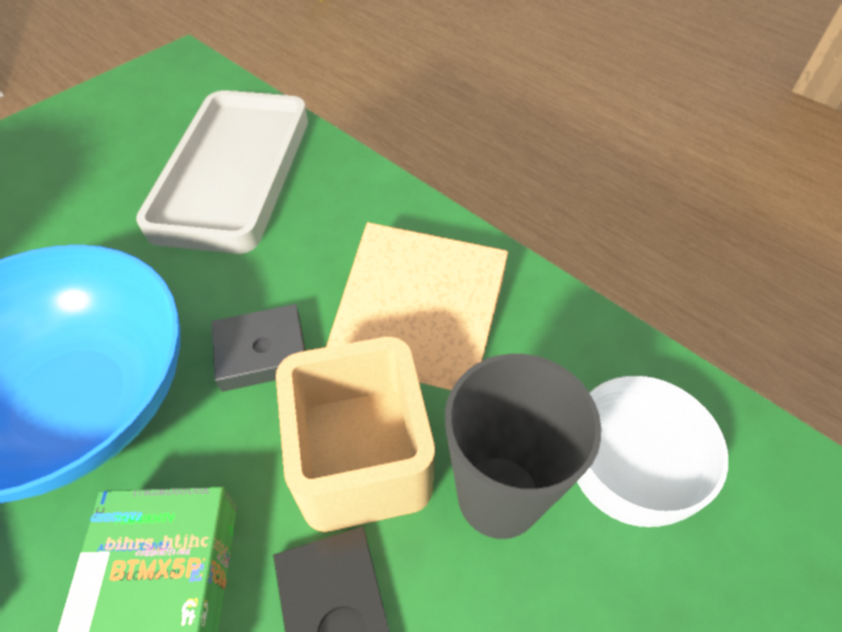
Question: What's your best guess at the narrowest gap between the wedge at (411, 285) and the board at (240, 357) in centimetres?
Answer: 1.1 cm

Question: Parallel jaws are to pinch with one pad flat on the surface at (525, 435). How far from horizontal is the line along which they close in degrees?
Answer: 6 deg

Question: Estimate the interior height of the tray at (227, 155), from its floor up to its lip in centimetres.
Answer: 1.4 cm

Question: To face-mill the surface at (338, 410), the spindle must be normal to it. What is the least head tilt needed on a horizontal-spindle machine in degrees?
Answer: 90 deg

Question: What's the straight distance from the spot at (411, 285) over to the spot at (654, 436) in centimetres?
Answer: 19.9 cm

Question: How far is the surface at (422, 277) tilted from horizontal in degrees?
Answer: 17 deg

